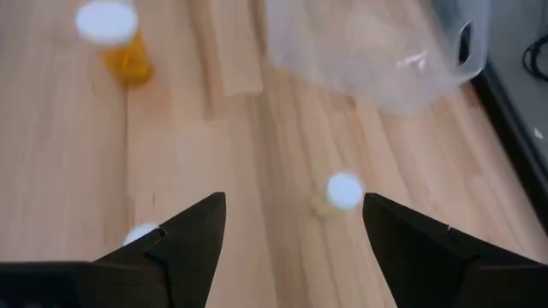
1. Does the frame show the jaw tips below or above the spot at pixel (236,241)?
above
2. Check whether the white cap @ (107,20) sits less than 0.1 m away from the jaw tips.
no
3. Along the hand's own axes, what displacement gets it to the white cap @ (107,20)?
left 0.142 m, up 0.079 m, forward 0.146 m
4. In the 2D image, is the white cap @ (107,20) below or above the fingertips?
above
